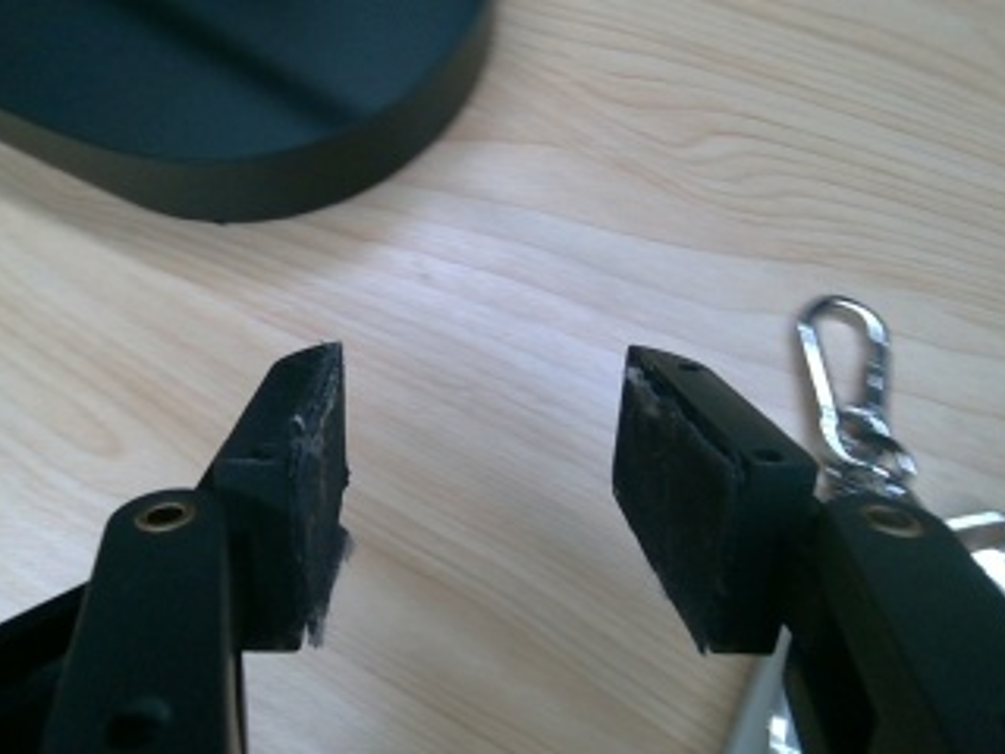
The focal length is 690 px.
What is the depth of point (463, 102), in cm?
19.6
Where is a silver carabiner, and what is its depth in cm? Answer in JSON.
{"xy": [868, 463], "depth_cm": 16.3}
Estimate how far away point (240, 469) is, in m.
0.07
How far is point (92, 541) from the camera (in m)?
0.17
